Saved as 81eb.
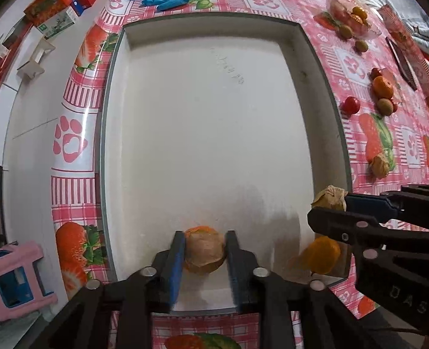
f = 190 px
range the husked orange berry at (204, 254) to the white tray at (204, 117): 12.0 cm
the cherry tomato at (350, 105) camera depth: 17.3 cm
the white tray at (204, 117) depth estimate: 17.0 cm
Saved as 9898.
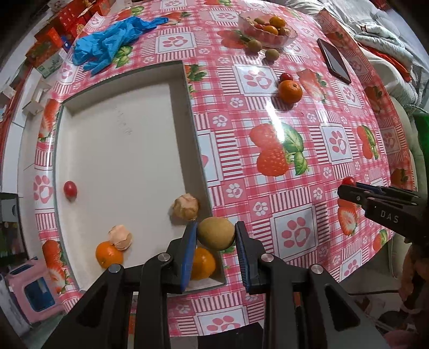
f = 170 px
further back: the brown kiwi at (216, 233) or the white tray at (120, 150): the white tray
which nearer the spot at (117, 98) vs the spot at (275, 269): the spot at (275, 269)
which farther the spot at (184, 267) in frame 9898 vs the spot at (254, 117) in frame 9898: the spot at (254, 117) in frame 9898
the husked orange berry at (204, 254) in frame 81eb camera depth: 10.4 cm
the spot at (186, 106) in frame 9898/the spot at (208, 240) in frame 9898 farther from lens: the spot at (186, 106) in frame 9898
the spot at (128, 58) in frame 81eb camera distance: 17.3 cm
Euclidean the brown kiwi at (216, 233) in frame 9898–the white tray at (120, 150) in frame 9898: 17.2 cm
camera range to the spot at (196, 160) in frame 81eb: 16.5 cm
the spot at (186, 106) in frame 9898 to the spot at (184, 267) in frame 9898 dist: 20.1 cm
